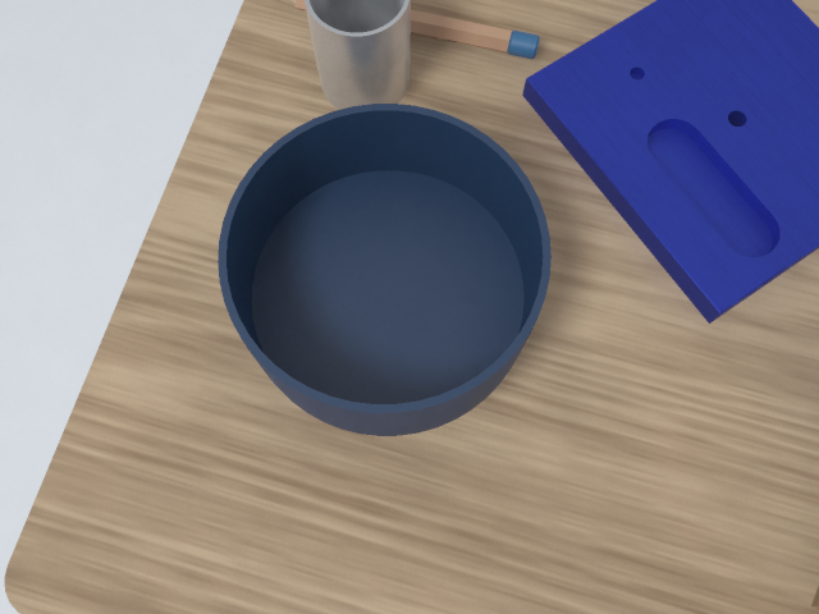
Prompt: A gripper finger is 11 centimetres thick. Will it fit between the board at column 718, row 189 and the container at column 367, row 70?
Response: no

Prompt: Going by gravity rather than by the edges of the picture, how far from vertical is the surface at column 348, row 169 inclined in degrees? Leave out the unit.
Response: 4

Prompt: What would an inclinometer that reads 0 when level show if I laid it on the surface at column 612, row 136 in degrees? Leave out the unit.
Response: 0

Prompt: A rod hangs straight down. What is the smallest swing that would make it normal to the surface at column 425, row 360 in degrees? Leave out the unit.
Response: 0

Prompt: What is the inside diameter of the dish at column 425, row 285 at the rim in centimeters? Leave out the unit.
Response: 11

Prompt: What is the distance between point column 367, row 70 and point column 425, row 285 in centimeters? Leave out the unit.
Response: 9

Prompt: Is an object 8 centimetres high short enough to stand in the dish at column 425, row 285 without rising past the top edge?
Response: no

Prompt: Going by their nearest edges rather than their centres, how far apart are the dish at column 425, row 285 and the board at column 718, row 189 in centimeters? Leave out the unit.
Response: 4

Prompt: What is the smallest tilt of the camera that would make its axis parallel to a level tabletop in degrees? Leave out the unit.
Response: 72

